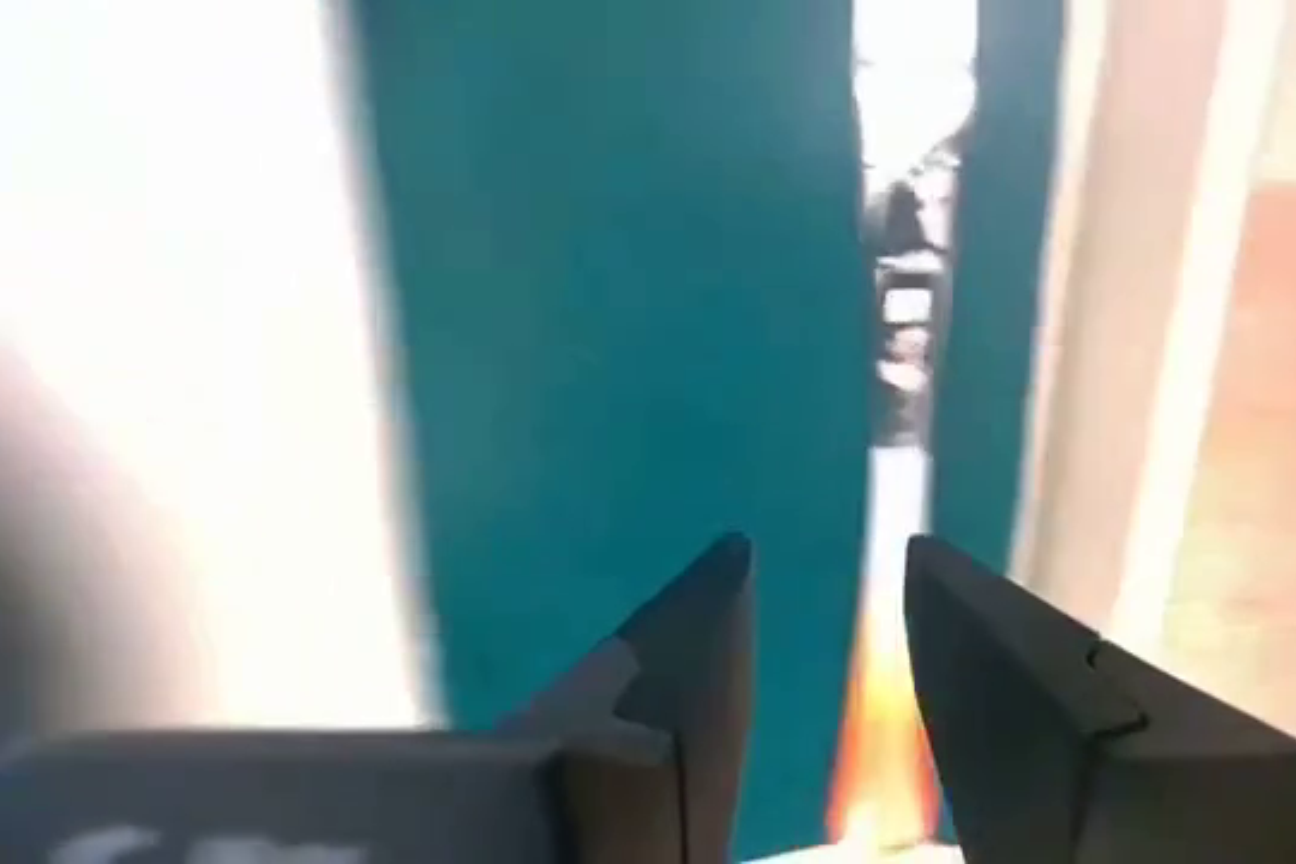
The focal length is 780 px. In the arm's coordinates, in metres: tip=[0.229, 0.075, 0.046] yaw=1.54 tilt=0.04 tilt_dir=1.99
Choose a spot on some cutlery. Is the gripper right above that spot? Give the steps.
Cutlery: at (898, 313)
Where the gripper would land: (803, 439)
Offset right in the image ≈ 0.018 m
Offset up in the image ≈ 0.026 m
Image right, in the arm's axes = (cos(yaw), sin(yaw)) = (cos(1.54), sin(1.54)) = (0.031, 1.000)
Image up, in the arm's axes = (-sin(yaw), cos(yaw)) = (-1.000, 0.031)
Move = offset right × image right + offset up × image up = 0.018 × (0.031, 1.000) + 0.026 × (-1.000, 0.031) = (-0.025, 0.019) m
Target = tip + move = (0.229, 0.075) + (-0.025, 0.019) = (0.204, 0.094) m
Length of the move = √((-0.025)² + 0.019²) = 0.031 m
Lined up (within 0.02 m)? 0.031 ≥ 0.02, so no
